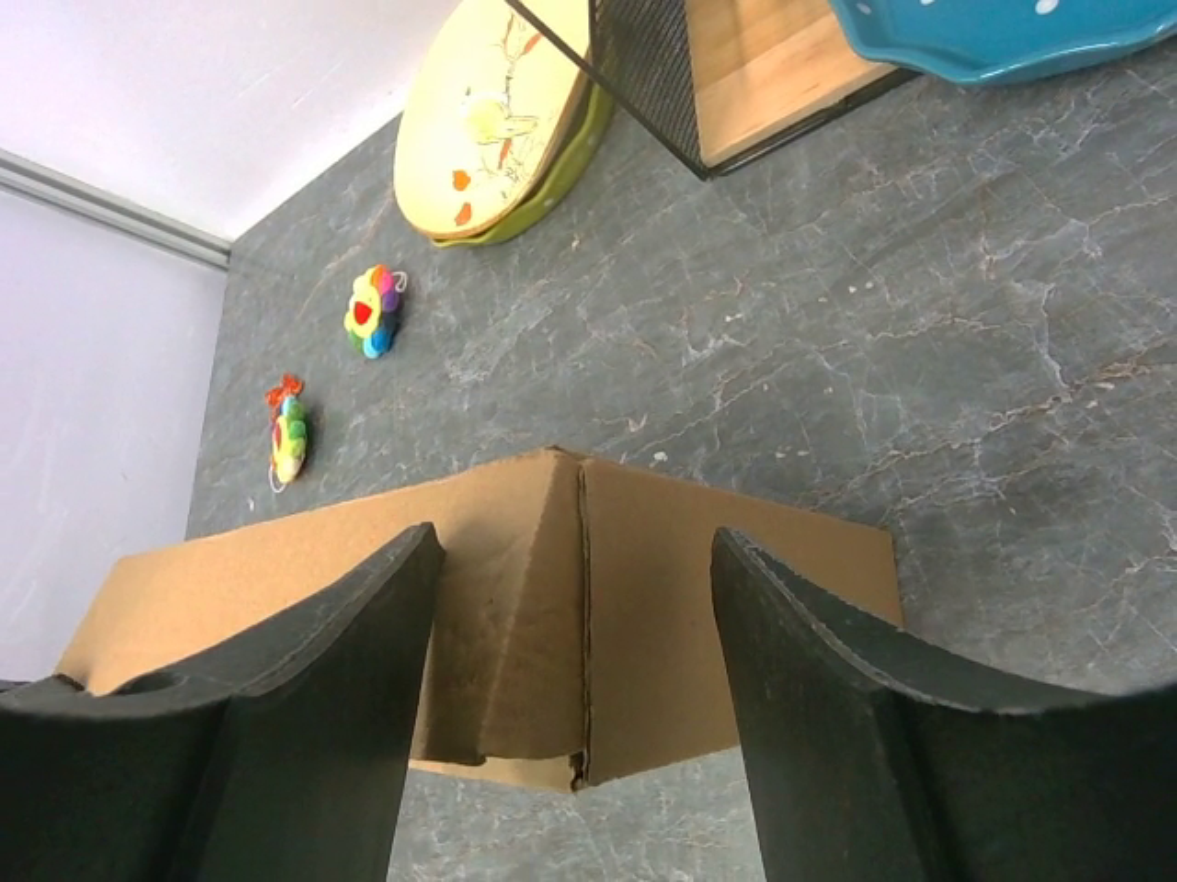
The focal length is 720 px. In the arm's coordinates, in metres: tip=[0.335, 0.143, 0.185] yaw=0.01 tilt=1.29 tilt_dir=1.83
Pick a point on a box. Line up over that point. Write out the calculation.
Box: pixel (574, 669)
Where the gripper would land: (576, 543)
Offset right in the image ≈ 0.008 m
Offset up in the image ≈ -0.026 m
Image right, in the arm's axes = (cos(yaw), sin(yaw)) = (cos(0.01), sin(0.01)) = (1.000, 0.010)
Image up, in the arm's axes = (-sin(yaw), cos(yaw)) = (-0.010, 1.000)
Move = offset right · image right + offset up · image up = 0.008 · (1.000, 0.010) + (-0.026) · (-0.010, 1.000) = (0.008, -0.026) m
Target = tip + move = (0.335, 0.143) + (0.008, -0.026) = (0.343, 0.117) m
Distance to move = √(0.008² + (-0.026)²) = 0.027 m
Lined up already (within 0.02 m)? 0.027 ≥ 0.02, so no
